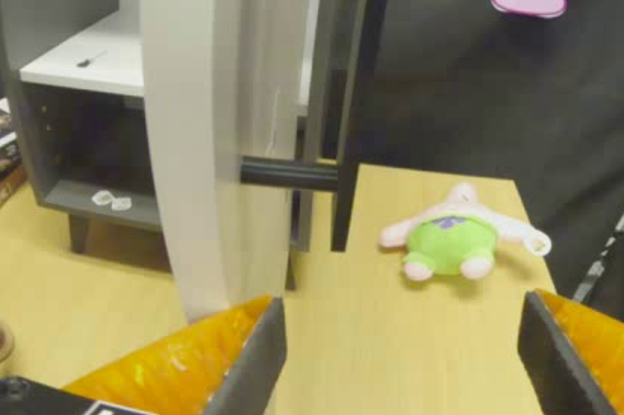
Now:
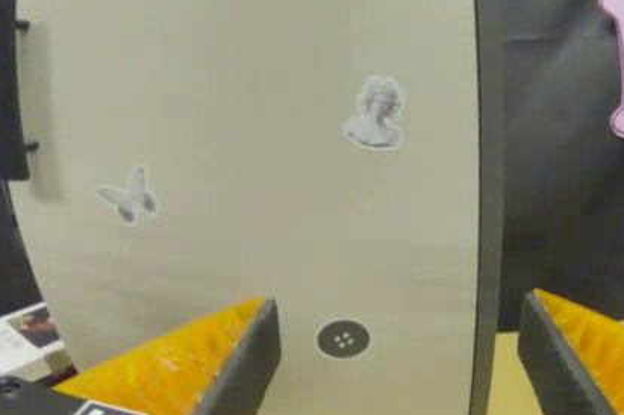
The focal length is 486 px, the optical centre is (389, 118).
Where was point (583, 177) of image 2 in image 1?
[456, 37]
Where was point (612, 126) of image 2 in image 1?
out of view
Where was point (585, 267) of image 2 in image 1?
[446, 119]
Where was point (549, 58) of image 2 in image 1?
out of view
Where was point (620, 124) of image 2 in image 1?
out of view
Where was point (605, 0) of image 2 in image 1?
out of view
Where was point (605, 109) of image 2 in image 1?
out of view
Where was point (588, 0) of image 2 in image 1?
out of view
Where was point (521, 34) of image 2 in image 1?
out of view
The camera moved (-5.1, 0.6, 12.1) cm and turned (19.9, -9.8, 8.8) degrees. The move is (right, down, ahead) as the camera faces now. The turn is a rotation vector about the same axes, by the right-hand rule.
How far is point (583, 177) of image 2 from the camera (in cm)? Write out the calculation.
Same point in image 1: (456, 37)
Lens distortion: too large to triangulate
Depth ~ 81.2 cm
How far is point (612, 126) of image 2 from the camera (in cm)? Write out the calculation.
Same point in image 1: out of view, so can't triangulate
Depth ~ 79.5 cm
